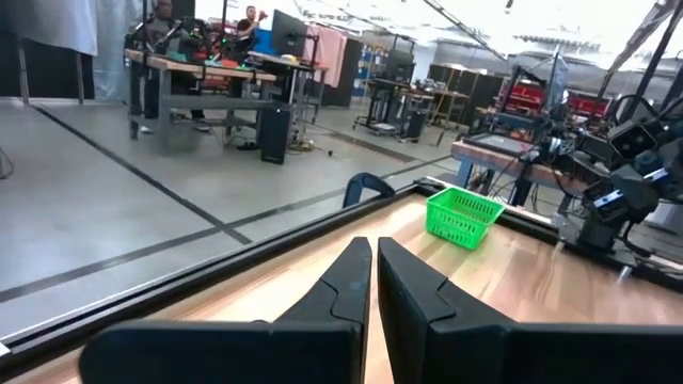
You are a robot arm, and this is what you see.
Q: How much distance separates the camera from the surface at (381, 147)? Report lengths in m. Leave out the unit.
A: 5.1
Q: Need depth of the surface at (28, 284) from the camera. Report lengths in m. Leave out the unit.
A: 1.5
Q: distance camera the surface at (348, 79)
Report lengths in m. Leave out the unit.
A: 5.6
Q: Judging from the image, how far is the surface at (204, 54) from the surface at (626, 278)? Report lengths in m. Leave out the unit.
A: 3.5
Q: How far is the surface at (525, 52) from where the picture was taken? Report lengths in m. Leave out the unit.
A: 4.6
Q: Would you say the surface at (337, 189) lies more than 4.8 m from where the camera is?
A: No
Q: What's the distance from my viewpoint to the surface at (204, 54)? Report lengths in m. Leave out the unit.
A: 3.2
